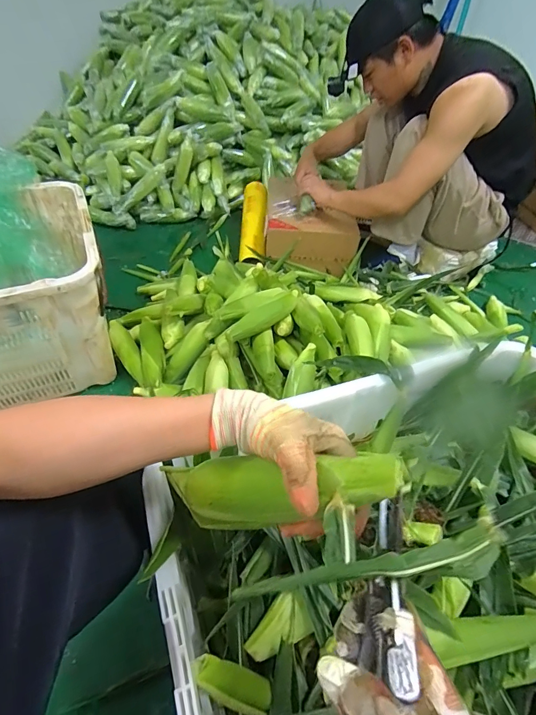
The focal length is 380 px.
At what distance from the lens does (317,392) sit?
1.861 ft

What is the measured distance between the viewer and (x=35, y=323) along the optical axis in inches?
30.51

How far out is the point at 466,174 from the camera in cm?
108.6

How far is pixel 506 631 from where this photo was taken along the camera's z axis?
391mm

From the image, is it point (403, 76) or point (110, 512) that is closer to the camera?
point (110, 512)

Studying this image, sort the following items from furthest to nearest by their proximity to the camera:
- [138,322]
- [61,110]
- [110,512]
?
[61,110], [138,322], [110,512]

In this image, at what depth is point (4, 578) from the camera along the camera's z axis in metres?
0.32

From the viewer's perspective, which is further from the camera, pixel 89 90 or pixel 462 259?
pixel 89 90

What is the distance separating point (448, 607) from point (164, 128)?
1788mm

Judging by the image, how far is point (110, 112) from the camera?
1562 millimetres

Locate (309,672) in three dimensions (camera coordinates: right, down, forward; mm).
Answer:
(49, 373, 452)

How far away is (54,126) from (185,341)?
1.43 metres

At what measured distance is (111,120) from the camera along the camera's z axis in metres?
1.57

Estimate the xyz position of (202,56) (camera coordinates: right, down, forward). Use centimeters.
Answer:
(-29.8, -136.7, 173.0)

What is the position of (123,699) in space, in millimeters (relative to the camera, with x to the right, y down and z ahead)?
(-227, 537, 599)

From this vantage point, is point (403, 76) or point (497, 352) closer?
point (497, 352)

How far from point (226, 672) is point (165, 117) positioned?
5.852 feet

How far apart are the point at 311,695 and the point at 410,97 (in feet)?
4.52

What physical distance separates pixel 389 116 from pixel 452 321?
2.244 ft

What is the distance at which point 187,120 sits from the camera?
1.58 metres

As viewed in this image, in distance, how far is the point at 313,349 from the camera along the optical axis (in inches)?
35.11

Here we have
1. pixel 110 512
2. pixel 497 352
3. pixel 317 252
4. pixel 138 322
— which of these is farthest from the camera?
pixel 317 252

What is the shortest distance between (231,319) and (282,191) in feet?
2.46
